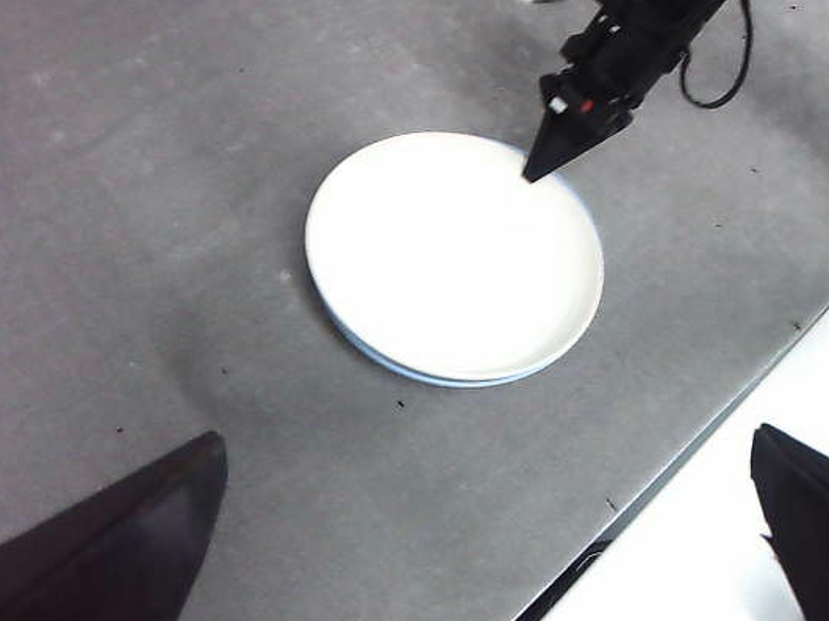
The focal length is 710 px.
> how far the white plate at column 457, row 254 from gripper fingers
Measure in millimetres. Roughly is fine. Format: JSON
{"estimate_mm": 421}
